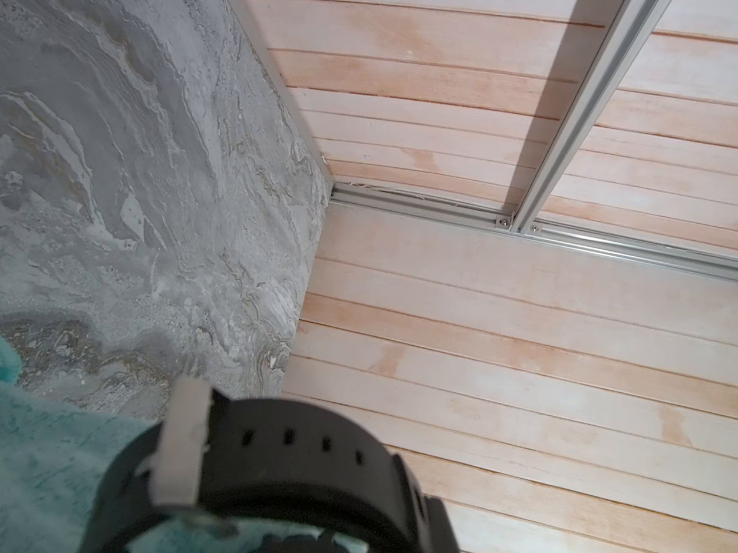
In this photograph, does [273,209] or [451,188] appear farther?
[451,188]

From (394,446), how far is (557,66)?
24.18 inches

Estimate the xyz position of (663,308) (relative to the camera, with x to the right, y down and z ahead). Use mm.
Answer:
(559, 58, 690)

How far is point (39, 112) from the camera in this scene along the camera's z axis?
0.26 meters

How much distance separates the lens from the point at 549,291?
0.73 m

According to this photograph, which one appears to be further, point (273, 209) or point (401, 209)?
point (401, 209)

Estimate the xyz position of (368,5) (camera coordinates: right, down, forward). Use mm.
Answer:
(3, -256, 412)

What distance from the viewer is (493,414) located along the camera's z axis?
0.71 metres

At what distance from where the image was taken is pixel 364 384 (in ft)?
2.47

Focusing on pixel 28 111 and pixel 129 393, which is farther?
pixel 129 393

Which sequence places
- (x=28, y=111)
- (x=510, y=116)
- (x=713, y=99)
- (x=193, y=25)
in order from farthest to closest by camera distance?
(x=510, y=116) → (x=713, y=99) → (x=193, y=25) → (x=28, y=111)

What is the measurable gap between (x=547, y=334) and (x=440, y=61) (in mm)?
495

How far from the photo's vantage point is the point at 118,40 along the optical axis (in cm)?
29.5

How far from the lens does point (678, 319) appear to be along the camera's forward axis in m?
0.68

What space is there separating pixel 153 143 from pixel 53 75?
0.08 metres

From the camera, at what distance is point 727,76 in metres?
0.37

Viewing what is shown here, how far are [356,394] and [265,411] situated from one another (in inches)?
27.37

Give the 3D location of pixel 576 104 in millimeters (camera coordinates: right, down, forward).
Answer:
(222, -171, 407)

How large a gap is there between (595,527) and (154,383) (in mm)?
726

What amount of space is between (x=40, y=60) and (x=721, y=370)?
967 mm

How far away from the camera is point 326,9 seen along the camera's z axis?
0.43m

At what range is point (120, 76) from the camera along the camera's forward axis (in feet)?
0.99

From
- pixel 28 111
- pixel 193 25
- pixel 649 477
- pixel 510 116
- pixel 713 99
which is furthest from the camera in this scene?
pixel 649 477
